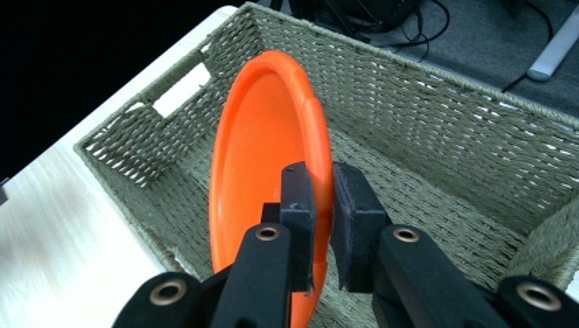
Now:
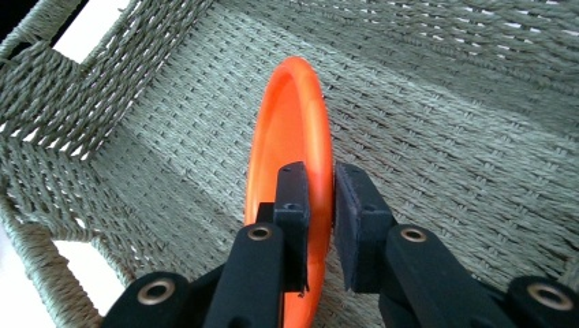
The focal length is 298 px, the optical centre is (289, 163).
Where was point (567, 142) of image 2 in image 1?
[490, 221]
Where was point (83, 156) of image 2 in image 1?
[143, 184]
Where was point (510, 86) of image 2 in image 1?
[459, 181]
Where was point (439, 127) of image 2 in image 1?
[414, 201]
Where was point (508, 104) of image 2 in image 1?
[458, 192]
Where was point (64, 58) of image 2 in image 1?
[158, 114]
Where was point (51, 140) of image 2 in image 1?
[127, 169]
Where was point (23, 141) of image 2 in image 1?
[112, 168]
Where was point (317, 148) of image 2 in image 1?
moved
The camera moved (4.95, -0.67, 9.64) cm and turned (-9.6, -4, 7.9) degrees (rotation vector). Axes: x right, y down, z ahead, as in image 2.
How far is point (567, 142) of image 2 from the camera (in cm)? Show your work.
Same point in image 1: (490, 221)
Lens distortion: small
Without the rotation = (490, 221) rotated by (9.6, 4, -7.9) degrees = (522, 142)
Parallax in x = 522 - 567 = -45 px
Pixels from centre = 522 - 289 = 233 px
Depth = (focal length · move right - pixels from centre · move ahead) / parallax = (298 · 4.95 - 233 · 9.64) / (-45) = (1475.1 - 2246.12) / (-45) = -771.02 / (-45) = 17.1 cm
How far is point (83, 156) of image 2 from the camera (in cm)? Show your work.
Same point in image 1: (143, 184)
Lens distortion: small
Without the rotation = (143, 184) rotated by (9.6, 4, -7.9) degrees = (169, 152)
Parallax in x = 169 - 83 = 86 px
Pixels from centre = 169 - 289 = -120 px
Depth = (focal length · move right - pixels from centre · move ahead) / parallax = (298 · 4.95 - (-120) · 9.64) / 86 = (1475.1 - (-1156.8)) / 86 = 2631.9 / 86 = 30.6 cm
